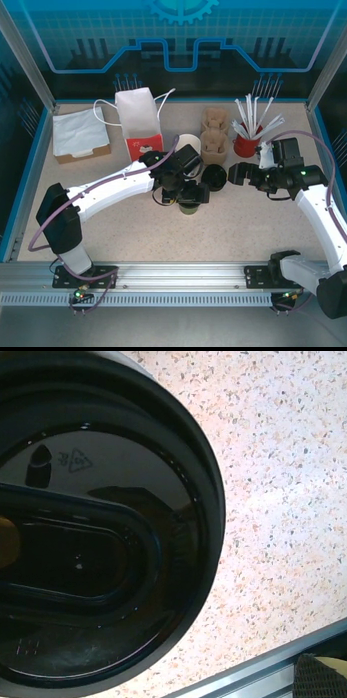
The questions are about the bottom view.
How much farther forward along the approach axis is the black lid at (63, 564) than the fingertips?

0.010 m

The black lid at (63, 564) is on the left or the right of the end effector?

left

